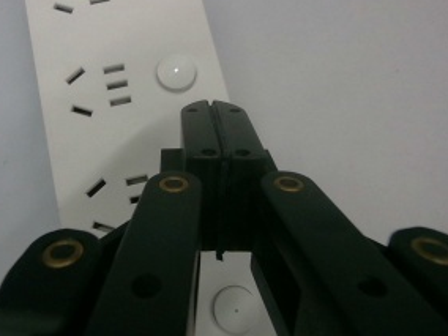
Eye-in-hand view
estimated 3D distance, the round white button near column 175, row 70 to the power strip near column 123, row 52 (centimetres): 2
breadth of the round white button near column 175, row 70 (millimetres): 15
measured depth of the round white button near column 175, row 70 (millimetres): 131
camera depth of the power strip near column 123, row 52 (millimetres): 133
